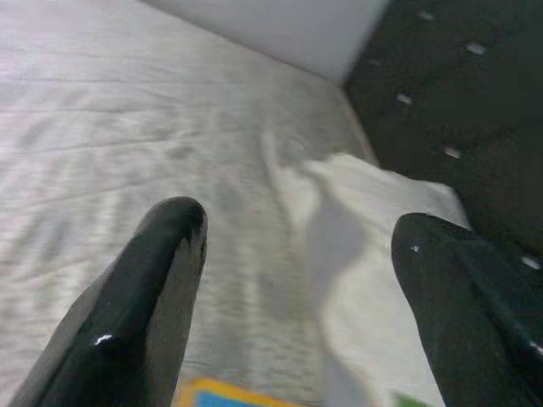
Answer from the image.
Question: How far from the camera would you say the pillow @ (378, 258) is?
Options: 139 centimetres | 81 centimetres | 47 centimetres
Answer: 47 centimetres

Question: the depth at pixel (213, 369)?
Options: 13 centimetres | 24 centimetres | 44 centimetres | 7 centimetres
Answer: 44 centimetres

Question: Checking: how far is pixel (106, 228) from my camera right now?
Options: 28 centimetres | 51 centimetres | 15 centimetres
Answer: 51 centimetres

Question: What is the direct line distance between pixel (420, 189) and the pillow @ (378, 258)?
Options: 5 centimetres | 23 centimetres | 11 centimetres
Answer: 23 centimetres

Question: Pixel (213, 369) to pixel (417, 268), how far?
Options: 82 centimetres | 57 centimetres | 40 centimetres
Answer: 40 centimetres

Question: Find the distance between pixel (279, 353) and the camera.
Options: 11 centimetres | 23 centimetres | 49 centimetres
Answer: 49 centimetres

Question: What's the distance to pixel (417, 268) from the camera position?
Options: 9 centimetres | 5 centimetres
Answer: 9 centimetres

